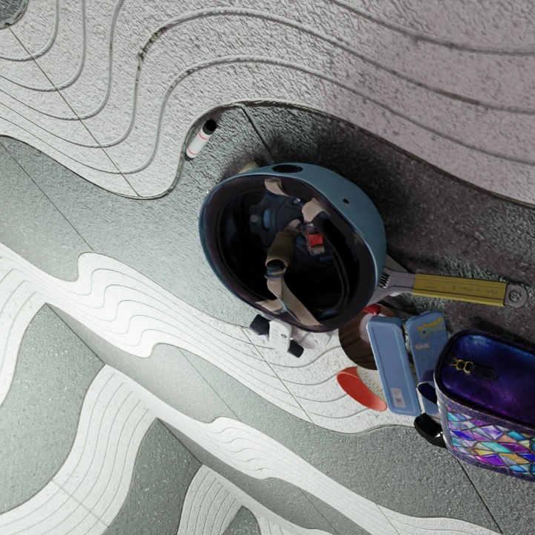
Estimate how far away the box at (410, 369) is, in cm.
108.9
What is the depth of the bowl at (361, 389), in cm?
138.3
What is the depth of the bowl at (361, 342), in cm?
115.1
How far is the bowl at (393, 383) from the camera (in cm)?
121.7
